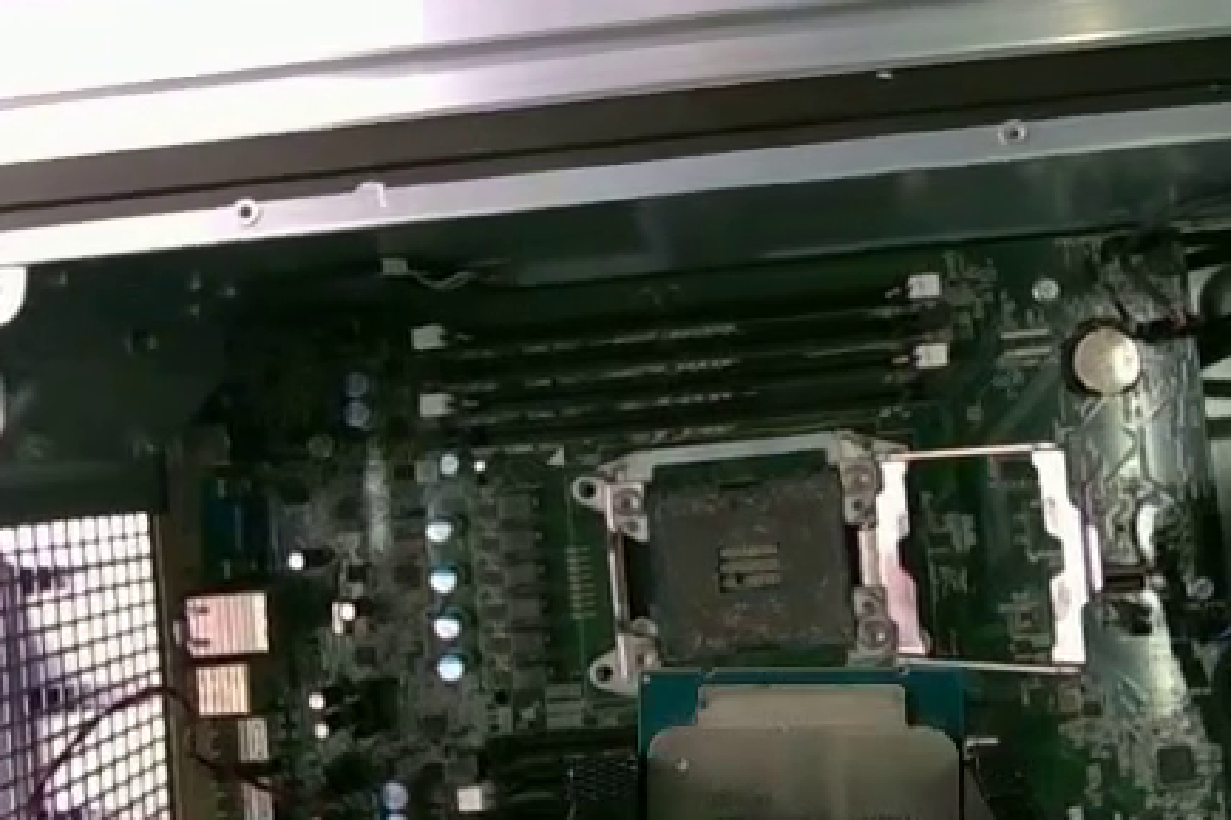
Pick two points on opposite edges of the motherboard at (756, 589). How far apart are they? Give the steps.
Actual size: about 30.2 cm
Edges: (187, 607), (1222, 575)
Size in pixels = sqrt((1222 - 187)^2 + (607 - 575)^2) = 1035 px
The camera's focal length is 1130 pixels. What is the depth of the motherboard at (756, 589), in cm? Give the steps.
Depth = focal length * actual size / size in pixels = 1130 * 30.2 / 1035 = 33.0 cm
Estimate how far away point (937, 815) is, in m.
0.15
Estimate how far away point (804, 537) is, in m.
0.34
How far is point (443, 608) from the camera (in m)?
0.34
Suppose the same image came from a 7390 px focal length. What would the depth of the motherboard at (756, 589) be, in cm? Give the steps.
Depth = focal length * actual size / size in pixels = 7390 * 30.2 / 1035 = 215.6 cm
